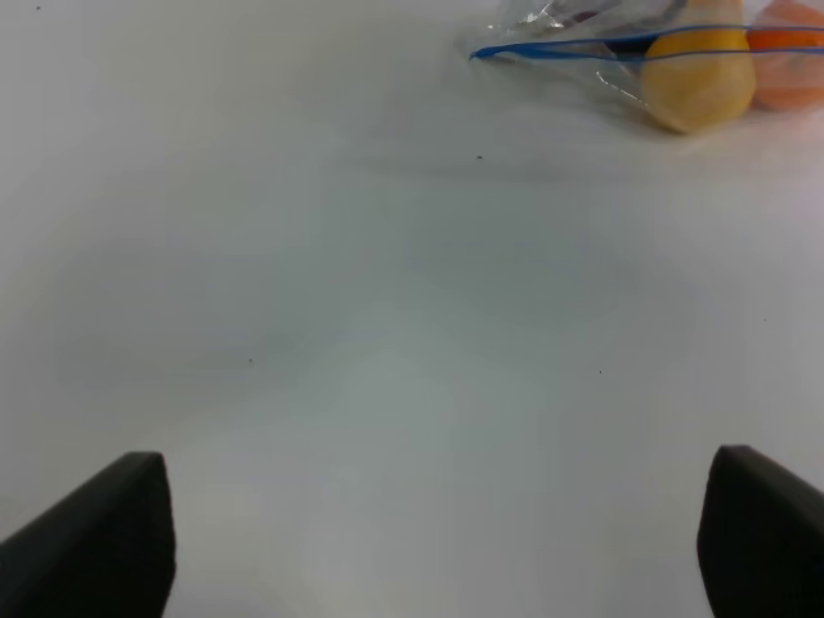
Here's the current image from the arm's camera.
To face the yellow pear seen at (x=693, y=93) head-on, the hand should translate 156 mm right and 15 mm up.
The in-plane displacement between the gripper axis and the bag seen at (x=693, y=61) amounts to 151 mm right and 33 mm up.
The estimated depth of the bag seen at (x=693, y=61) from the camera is 438 mm.
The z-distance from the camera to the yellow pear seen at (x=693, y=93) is 451 mm.
